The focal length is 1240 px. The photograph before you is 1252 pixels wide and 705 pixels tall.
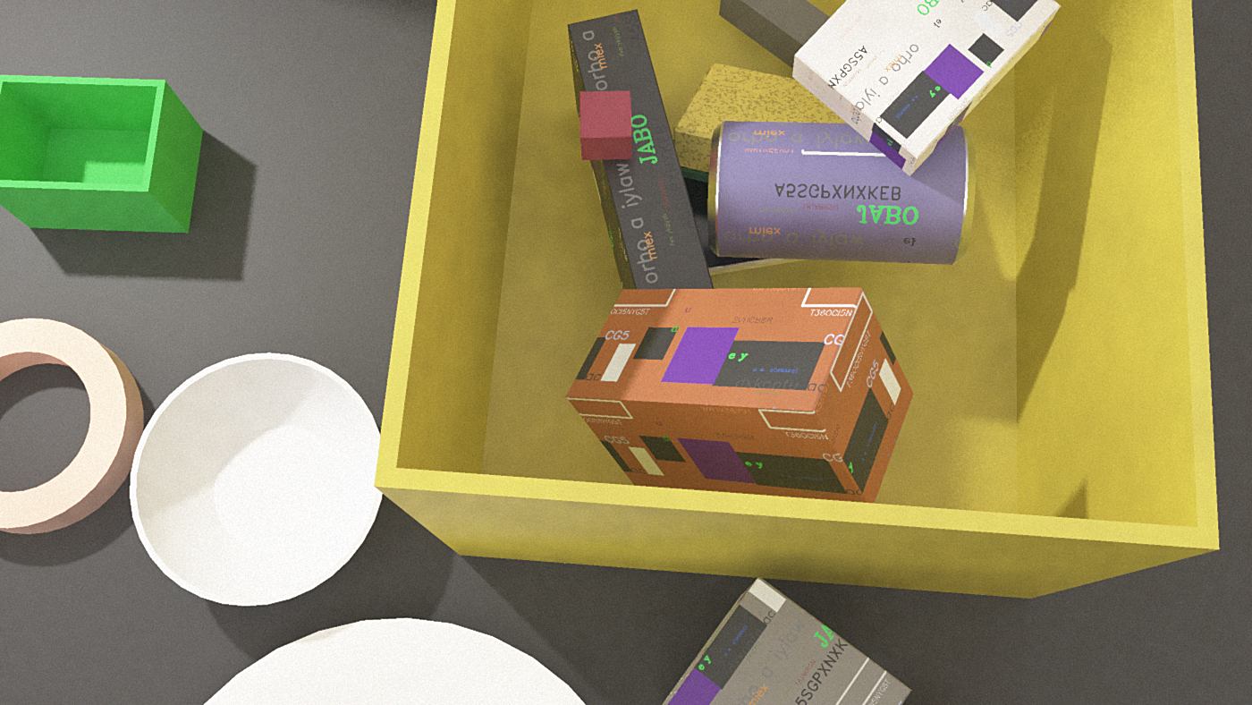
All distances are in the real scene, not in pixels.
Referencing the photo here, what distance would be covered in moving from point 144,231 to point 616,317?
31.4 cm

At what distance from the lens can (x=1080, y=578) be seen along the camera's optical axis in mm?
549

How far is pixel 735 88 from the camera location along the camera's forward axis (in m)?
0.683

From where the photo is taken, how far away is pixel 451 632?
62.9 centimetres

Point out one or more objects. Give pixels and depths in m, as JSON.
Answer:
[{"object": "bowl", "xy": [256, 479], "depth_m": 0.667}]

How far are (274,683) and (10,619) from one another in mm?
151

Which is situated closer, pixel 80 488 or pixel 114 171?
pixel 80 488

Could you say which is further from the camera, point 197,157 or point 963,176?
point 197,157

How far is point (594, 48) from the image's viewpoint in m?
0.630

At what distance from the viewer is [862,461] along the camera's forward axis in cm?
50.3

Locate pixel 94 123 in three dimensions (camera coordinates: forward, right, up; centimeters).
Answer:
(71.7, -30.6, 13.2)

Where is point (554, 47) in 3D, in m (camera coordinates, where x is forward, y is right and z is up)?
(0.735, -0.042, 0.180)

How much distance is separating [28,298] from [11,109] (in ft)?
0.342

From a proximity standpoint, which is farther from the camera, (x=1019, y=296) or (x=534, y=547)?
(x=1019, y=296)

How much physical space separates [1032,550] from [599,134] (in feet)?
0.888

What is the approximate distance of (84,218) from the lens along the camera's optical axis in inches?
27.33

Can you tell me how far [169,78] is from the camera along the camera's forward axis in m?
0.736

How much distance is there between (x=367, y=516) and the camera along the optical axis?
24.92 inches
